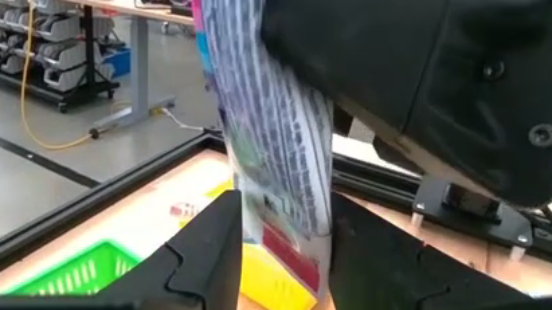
Operator: If the photo were rotated a quarter turn counterclockwise, would the green basket at column 85, row 274 end up nearer the top or bottom?
Robot: bottom
Operator: In a horizontally flipped print of this photo, which half, right or left, should you tell a friend to check for the part of the green basket at column 85, row 274?
Robot: right
